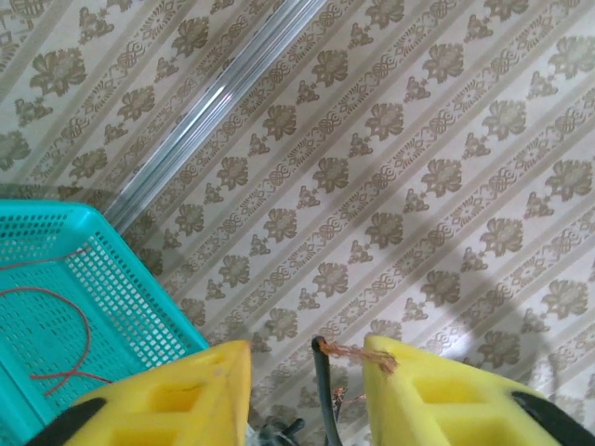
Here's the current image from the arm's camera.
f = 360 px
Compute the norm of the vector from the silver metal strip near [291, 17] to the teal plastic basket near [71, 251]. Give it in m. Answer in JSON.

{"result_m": 0.561}

